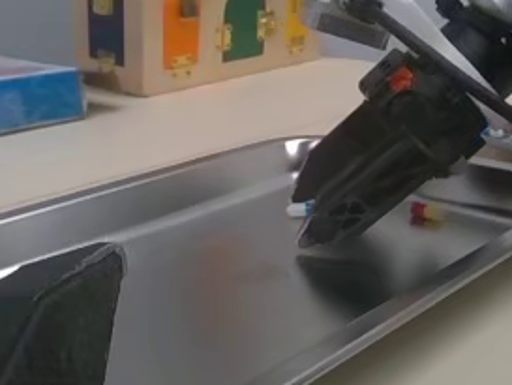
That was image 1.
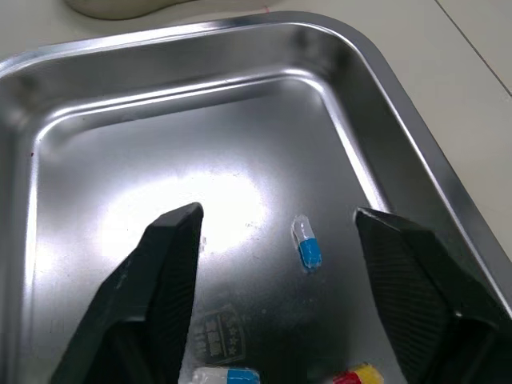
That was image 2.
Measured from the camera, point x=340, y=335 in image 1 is 0.234 m away.
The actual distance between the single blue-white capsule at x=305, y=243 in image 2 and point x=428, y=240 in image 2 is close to 0.067 m.
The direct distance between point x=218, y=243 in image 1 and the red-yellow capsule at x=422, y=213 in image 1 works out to 0.108 m.
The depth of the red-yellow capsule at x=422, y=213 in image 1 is 0.386 m.
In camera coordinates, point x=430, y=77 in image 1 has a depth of 0.312 m.
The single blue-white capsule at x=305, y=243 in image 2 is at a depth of 0.135 m.
